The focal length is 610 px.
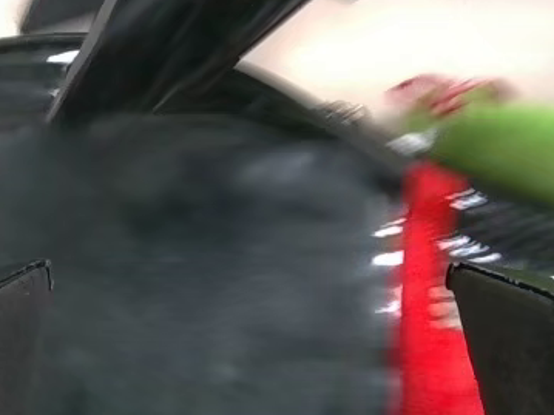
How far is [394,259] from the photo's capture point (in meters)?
0.149

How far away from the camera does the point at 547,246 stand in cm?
15.7

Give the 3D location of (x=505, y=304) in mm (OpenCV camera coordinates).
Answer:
(32, 14, 90)

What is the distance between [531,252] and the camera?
0.510 feet

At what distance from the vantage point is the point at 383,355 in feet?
0.434

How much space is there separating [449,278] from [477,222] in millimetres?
55

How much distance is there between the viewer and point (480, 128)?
0.197 m

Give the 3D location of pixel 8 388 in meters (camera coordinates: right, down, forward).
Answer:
(-0.035, 0.024, 0.076)

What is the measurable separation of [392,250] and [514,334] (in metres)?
0.064

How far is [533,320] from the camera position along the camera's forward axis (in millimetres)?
84

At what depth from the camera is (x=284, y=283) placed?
0.144 m

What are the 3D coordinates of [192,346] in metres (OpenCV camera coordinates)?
(-0.019, 0.031, 0.132)

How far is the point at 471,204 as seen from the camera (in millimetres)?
163

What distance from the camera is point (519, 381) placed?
0.085m
